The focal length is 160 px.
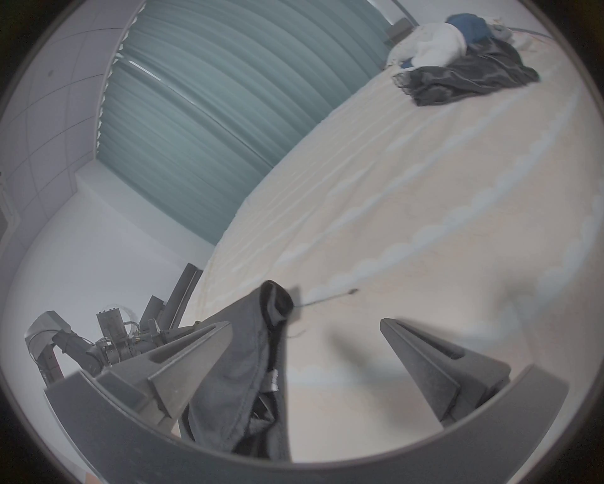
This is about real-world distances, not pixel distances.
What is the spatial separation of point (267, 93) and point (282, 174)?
1019 millimetres

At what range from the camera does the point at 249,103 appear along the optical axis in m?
1.109

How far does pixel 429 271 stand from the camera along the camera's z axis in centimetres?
9.1

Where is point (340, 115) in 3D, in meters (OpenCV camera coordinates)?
(0.175, -0.570, 0.609)

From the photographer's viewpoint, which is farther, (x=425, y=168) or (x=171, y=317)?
(x=171, y=317)

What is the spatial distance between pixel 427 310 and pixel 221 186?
2.013m

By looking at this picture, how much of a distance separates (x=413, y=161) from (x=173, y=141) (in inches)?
83.66

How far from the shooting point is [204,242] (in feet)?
7.520

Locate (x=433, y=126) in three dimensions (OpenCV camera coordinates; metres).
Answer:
(0.172, -0.150, 0.147)

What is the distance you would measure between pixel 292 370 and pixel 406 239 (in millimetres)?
150

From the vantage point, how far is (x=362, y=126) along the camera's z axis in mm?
325

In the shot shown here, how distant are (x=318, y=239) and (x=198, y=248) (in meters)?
2.516

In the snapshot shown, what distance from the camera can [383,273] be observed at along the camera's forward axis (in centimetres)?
11.8

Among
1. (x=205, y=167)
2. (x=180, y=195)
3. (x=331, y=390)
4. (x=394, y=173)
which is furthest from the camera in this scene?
(x=180, y=195)

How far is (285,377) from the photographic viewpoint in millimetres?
123

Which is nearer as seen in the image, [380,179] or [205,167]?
[380,179]

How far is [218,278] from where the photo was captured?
1.667 ft

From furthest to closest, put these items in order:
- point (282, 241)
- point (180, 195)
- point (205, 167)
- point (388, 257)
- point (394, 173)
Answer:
1. point (180, 195)
2. point (205, 167)
3. point (282, 241)
4. point (394, 173)
5. point (388, 257)

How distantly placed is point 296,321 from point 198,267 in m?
2.430

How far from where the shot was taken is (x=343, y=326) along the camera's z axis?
0.118 metres

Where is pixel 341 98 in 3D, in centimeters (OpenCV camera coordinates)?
(33.3, -118.7, 105.6)

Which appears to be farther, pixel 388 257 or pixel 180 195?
pixel 180 195

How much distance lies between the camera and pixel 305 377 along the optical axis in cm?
11.1
